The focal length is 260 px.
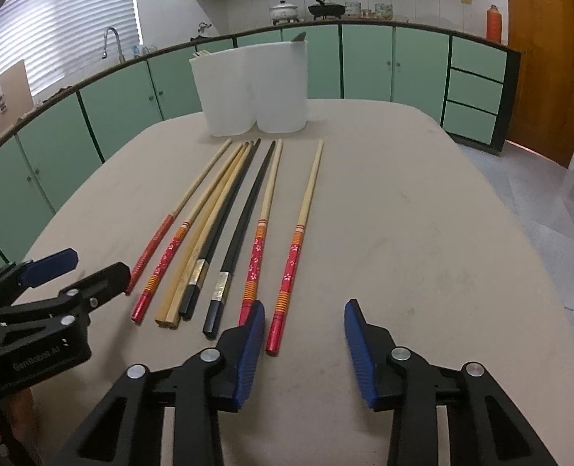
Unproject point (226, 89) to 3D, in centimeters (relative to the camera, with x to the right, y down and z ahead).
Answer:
(-8.0, -18.5, 28.6)

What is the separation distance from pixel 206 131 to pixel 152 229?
0.232 meters

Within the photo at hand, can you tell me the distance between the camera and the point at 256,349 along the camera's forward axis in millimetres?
97

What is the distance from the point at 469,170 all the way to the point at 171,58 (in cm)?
185.4

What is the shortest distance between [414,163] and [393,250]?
0.416 ft

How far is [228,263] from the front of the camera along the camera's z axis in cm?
15.8

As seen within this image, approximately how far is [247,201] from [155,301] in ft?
0.346

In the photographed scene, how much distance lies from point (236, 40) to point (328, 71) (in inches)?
35.25

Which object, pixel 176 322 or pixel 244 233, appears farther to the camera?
pixel 244 233

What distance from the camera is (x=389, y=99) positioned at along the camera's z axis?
1.484m

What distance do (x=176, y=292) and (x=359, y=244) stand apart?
120 millimetres

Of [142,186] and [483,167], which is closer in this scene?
[142,186]

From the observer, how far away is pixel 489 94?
103.1cm

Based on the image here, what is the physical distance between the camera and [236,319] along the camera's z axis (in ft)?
0.430

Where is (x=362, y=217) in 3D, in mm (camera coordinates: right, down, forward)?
(54, -11, 178)

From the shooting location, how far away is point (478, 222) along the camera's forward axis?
159mm

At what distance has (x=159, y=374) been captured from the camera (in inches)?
2.73

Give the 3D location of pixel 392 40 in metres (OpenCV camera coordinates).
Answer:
(0.638, -1.238, 1.175)

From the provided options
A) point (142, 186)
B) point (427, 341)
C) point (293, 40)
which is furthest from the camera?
point (142, 186)

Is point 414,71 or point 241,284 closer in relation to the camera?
point 241,284

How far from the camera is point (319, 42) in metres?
1.433

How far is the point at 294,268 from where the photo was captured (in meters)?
0.150

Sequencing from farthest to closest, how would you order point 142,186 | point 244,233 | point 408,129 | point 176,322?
point 408,129
point 142,186
point 244,233
point 176,322
